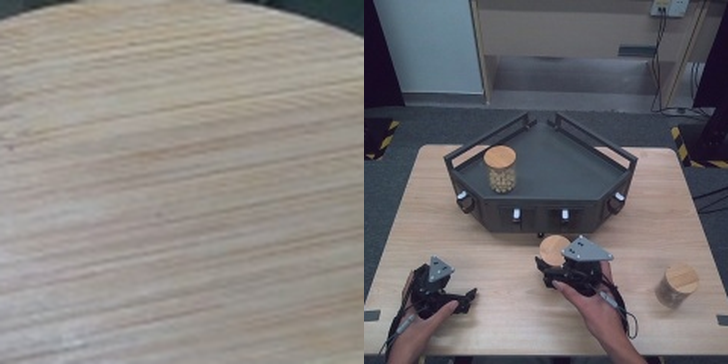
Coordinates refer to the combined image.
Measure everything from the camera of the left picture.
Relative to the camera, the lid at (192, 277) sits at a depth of 5.2 cm.
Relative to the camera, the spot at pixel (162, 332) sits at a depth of 4.8 cm.
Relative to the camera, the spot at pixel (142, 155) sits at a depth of 5.9 cm.
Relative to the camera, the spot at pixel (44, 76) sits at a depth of 6.5 cm.
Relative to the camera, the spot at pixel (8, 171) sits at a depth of 5.7 cm.
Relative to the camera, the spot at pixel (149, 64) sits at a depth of 6.8 cm.
